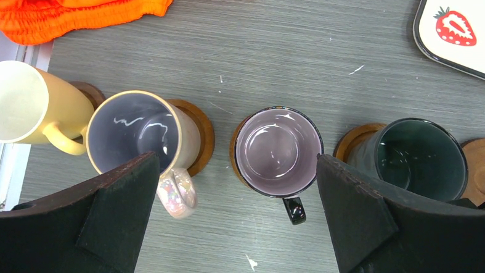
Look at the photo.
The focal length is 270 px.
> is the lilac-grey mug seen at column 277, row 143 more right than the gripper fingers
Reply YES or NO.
YES.
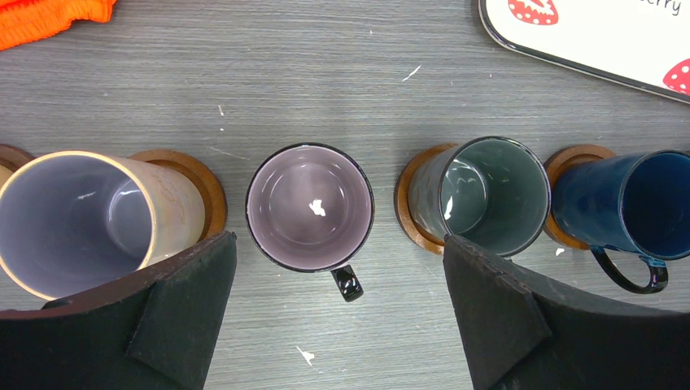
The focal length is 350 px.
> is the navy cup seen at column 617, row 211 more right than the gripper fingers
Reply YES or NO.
YES.
